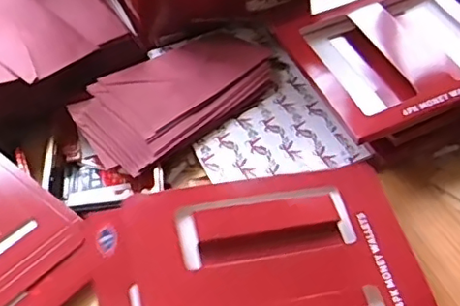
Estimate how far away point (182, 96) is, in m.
0.600
